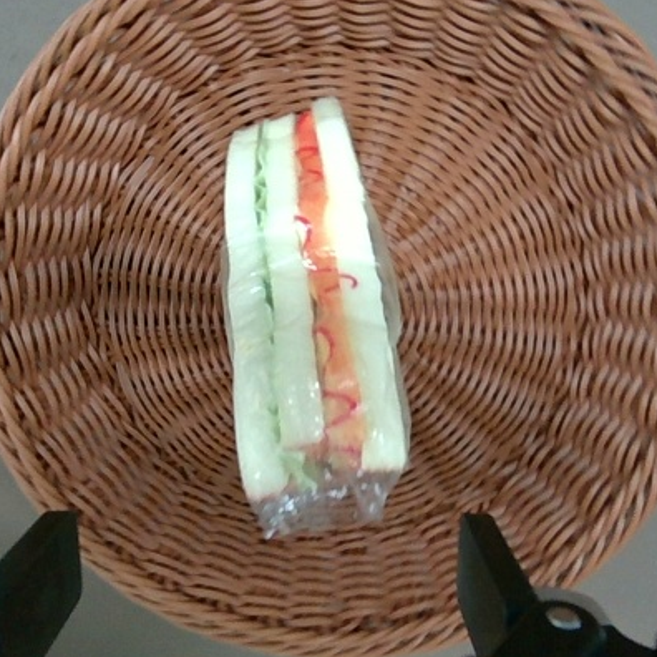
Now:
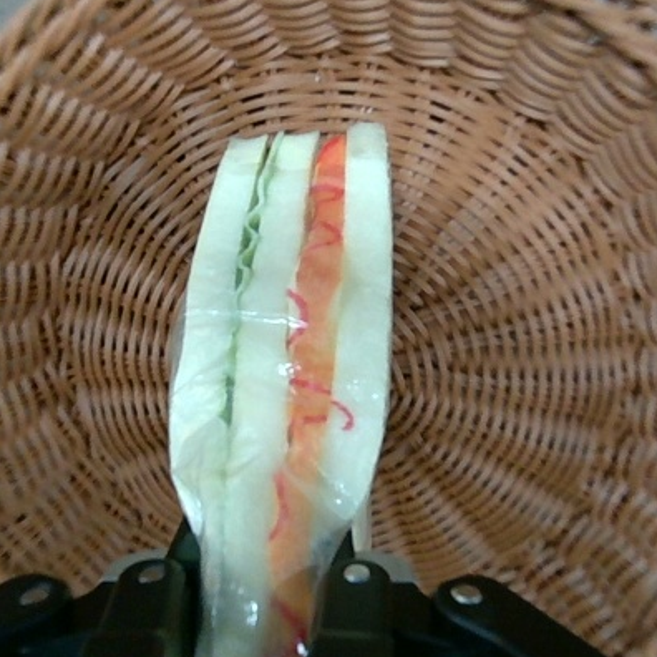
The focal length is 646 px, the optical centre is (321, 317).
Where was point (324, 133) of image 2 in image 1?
[298, 112]
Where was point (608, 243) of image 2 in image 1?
[540, 166]
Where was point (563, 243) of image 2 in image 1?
[505, 170]
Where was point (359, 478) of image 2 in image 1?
[377, 332]
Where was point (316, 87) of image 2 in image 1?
[286, 76]
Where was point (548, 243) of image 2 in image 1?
[493, 172]
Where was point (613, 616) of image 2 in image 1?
[599, 471]
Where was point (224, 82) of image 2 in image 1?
[211, 84]
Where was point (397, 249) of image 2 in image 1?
[372, 194]
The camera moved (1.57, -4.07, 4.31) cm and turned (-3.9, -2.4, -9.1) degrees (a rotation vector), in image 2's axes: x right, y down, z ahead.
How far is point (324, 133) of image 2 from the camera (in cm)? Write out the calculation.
In image 1: (298, 112)
Lens distortion: small
With the camera's turn undone = (298, 112) rotated by (3.9, 2.4, 9.1) degrees = (362, 64)
Parallax in y = 64 − 133 = -69 px
Pixels from centre = 64 − 317 = -253 px
Depth = (focal length × move down − pixels from centre × move ahead) / parallax = (646 × (-4.07) − (-253) × 4.31) / (-69) = (-2629.22 − (-1090.43)) / (-69) = -1538.79 / (-69) = 22.3 cm
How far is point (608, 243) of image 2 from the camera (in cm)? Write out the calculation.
In image 1: (540, 166)
Lens distortion: small
With the camera's turn undone = (540, 166) rotated by (3.9, 2.4, 9.1) degrees = (600, 156)
Parallax in y = 156 − 243 = -87 px
Pixels from centre = 156 − 317 = -161 px
Depth = (focal length × move down − pixels from centre × move ahead) / parallax = (646 × (-4.07) − (-161) × 4.31) / (-87) = (-2629.22 − (-693.91)) / (-87) = -1935.31 / (-87) = 22.2 cm
